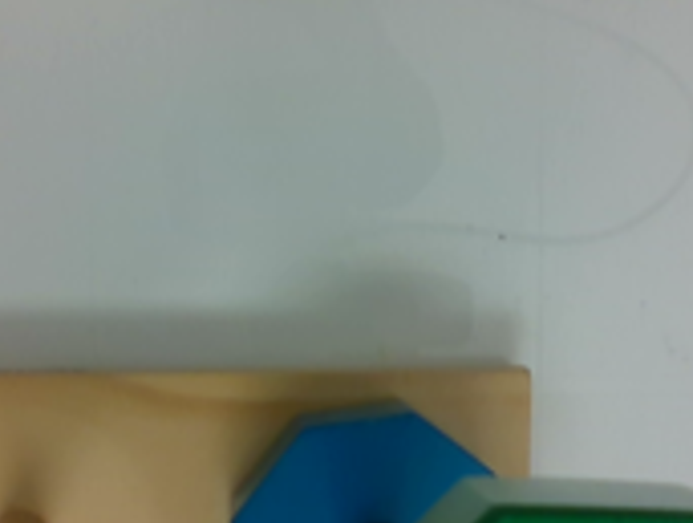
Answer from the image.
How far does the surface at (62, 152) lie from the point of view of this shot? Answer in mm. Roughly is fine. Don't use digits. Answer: three hundred thirty-nine millimetres
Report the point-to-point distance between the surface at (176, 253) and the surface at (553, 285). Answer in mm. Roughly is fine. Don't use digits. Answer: one hundred six millimetres
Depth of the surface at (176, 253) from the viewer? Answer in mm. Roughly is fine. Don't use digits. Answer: three hundred forty-two millimetres
